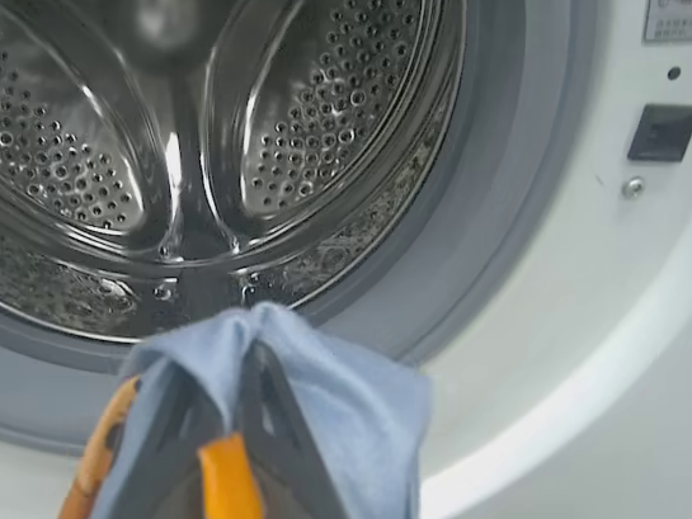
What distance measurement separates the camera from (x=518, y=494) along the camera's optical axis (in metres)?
0.333

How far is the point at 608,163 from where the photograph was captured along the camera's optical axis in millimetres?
265

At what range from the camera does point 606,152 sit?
262 mm

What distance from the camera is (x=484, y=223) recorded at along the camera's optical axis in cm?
26.7

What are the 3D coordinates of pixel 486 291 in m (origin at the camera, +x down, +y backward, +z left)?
(0.015, -0.286, -0.060)

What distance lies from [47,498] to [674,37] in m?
0.349

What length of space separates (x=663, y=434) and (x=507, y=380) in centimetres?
8.3

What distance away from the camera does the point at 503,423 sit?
0.329 m

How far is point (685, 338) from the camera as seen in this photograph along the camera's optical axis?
11.66 inches

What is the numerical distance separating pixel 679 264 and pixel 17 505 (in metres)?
0.342

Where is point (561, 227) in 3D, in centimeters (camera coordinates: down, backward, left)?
(-1.3, -27.8, -8.8)

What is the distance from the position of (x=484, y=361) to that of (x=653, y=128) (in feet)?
0.399

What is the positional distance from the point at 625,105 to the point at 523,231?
0.193 ft

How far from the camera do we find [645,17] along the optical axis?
0.237 metres

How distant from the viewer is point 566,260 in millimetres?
287

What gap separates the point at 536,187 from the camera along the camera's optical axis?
0.859ft

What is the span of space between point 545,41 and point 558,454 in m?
0.198

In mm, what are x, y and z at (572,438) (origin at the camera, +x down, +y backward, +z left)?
(87, -317, -108)
